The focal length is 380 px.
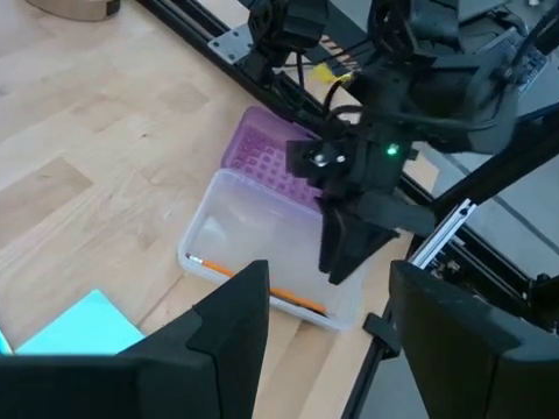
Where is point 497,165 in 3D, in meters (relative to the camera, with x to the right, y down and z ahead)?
(0.287, -0.057, 0.480)

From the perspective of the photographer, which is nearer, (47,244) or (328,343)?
(47,244)

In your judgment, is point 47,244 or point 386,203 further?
point 47,244

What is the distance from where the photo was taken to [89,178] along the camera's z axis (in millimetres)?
425

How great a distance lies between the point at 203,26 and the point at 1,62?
0.291 meters

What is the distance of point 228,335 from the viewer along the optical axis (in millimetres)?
66

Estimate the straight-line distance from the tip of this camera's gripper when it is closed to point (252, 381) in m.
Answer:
0.037

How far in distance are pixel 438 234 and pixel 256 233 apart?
0.263m

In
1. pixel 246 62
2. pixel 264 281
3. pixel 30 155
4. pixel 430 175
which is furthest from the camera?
pixel 430 175

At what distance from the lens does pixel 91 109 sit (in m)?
0.471

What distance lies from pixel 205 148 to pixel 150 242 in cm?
15.7

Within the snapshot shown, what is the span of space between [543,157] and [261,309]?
481mm

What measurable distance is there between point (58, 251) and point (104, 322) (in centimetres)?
8.7

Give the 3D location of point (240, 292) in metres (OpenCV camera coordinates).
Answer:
(-0.009, 0.019, 0.084)

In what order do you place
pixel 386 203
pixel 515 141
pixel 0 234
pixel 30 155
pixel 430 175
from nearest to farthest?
pixel 386 203 < pixel 0 234 < pixel 30 155 < pixel 515 141 < pixel 430 175

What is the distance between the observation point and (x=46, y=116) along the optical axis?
44.2 cm

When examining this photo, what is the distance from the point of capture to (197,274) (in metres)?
0.419

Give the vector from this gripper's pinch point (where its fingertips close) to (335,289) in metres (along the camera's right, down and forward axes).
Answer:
(0.057, 0.082, 0.369)

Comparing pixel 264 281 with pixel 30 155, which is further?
pixel 30 155

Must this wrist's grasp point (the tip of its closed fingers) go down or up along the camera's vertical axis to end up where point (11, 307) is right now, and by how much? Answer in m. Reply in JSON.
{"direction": "down", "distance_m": 0.066}

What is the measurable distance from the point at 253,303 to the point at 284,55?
0.547 metres

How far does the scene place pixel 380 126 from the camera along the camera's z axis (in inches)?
12.70

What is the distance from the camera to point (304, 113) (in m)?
0.594

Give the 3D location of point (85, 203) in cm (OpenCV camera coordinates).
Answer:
(-20.6, -0.7, 41.0)

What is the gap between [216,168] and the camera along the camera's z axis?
50.4 cm

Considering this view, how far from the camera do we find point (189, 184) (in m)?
0.474

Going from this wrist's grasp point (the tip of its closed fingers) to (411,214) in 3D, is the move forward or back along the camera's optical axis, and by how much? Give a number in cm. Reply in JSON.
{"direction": "forward", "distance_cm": 17.3}
